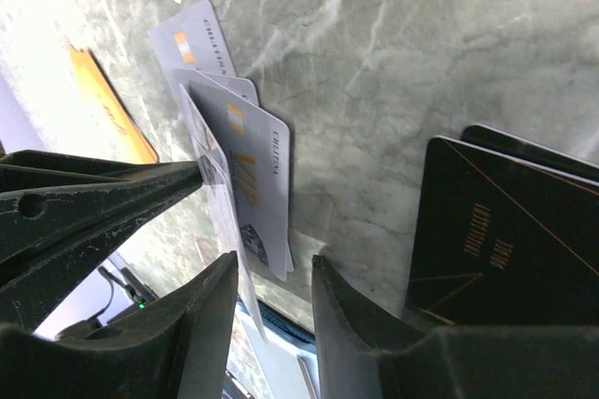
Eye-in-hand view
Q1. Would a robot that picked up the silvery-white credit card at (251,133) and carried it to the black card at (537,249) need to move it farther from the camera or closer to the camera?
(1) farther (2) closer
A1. 2

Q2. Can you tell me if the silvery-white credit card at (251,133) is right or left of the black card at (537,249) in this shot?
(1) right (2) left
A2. 2

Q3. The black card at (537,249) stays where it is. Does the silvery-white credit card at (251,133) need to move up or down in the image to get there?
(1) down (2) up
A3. 1

